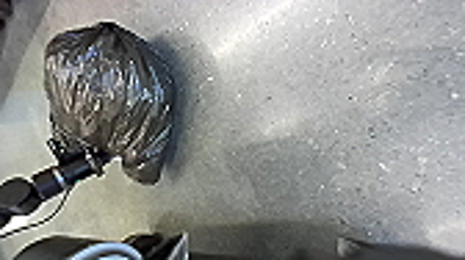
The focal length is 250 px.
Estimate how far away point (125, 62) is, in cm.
45.5
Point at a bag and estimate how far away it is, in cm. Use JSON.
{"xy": [112, 87], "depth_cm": 45.4}
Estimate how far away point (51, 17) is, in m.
0.82
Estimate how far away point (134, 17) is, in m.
0.59
